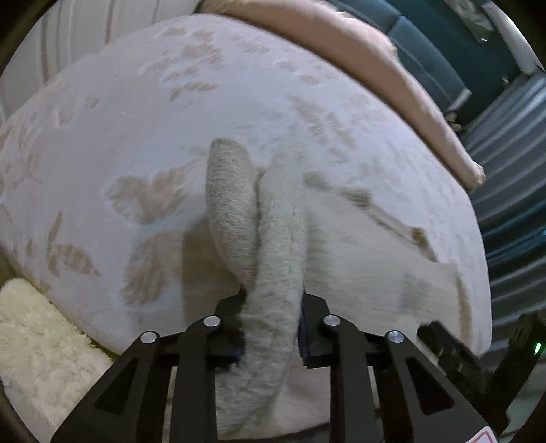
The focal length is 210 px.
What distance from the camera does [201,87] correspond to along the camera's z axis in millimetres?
225

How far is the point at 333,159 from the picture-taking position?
28.1 centimetres

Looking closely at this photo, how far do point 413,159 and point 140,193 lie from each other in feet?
2.057

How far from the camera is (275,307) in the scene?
0.269 feet

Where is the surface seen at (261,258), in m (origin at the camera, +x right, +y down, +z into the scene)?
(-0.006, 0.014, 0.097)

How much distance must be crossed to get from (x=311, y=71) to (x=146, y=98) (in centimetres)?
42.1

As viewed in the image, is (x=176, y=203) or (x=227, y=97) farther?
(x=227, y=97)

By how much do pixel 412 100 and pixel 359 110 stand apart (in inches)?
17.67

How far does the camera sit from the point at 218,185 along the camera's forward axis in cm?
11.3

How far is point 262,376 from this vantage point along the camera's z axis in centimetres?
6.8

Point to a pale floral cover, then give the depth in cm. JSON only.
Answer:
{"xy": [136, 119], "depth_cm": 16.6}

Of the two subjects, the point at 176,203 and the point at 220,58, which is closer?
the point at 176,203

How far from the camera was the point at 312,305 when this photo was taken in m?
0.091

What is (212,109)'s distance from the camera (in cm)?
21.8

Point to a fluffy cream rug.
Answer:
(33, 340)

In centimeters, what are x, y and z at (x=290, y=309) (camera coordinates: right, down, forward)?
(0.6, 3.4, 8.3)

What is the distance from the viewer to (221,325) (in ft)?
0.245

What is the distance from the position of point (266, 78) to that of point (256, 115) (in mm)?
130
